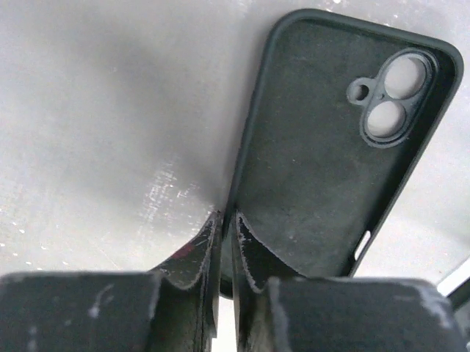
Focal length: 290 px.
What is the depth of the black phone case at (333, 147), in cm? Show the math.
Real size ≈ 7.8 cm
Endpoints: (245, 124), (412, 168)
Size in pixels = √((412 − 245)² + (168 − 124)²) = 173 px
Distance = focal length × real size / size in pixels = 290 × 7.8 / 173 = 13.1 cm
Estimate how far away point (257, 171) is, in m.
0.133
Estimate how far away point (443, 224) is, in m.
0.155
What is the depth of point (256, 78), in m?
0.119
